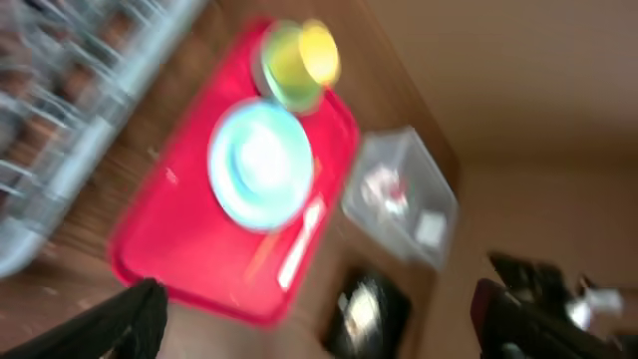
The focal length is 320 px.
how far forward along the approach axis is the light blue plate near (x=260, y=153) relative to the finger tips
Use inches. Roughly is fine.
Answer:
15 in
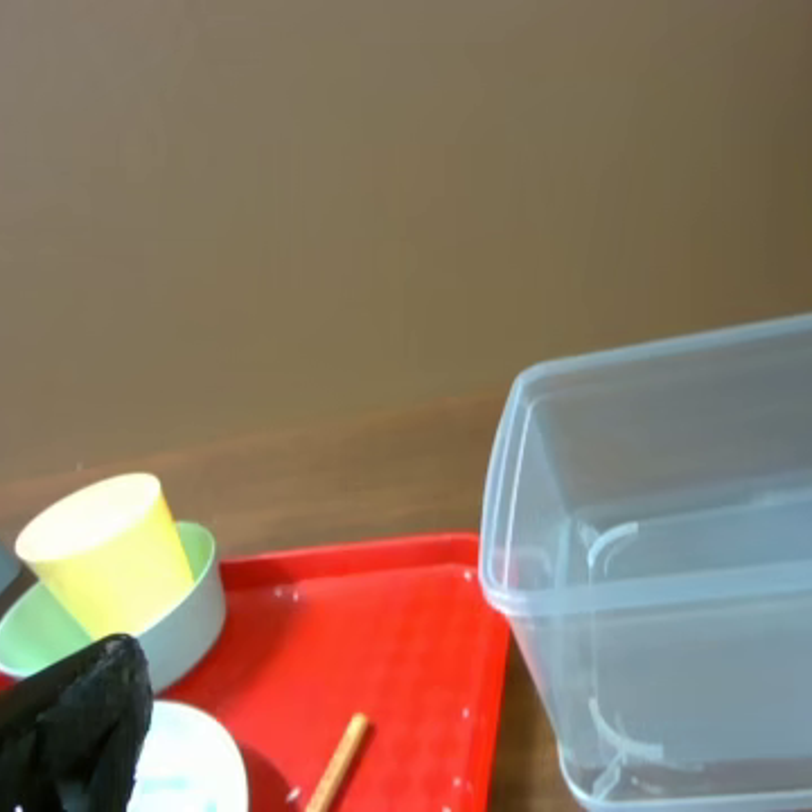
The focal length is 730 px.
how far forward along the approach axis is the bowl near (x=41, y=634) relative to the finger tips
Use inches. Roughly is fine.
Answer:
9 in
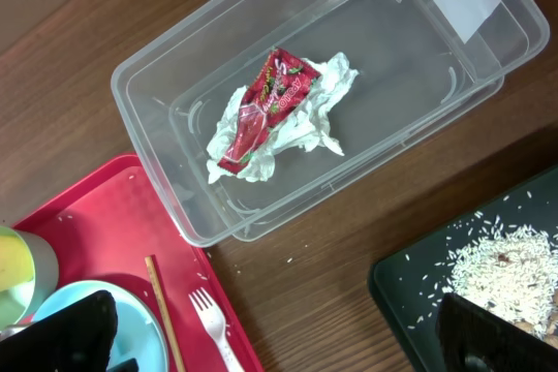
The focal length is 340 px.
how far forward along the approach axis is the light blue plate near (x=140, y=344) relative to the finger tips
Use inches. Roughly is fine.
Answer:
8 in
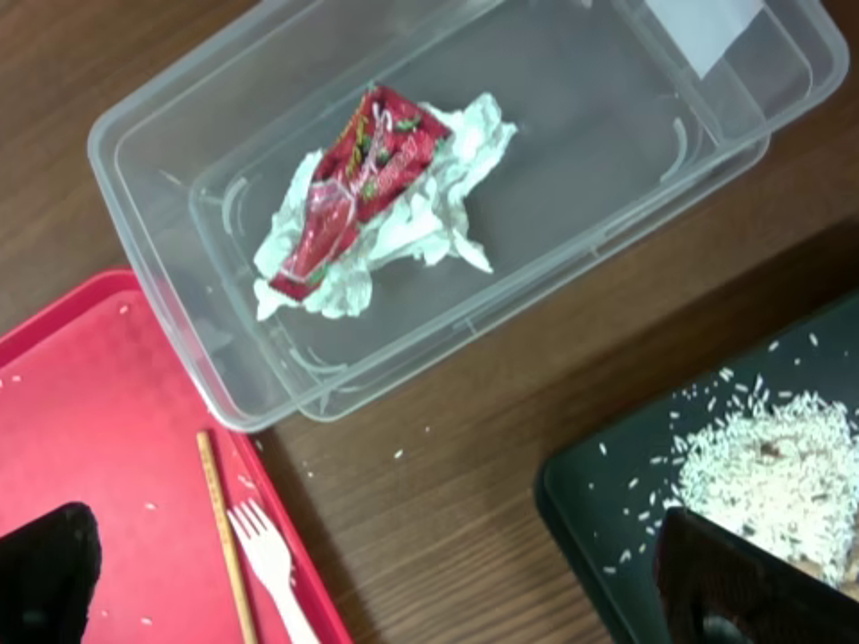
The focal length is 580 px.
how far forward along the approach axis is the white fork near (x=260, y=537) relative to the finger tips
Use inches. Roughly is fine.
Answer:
8 in
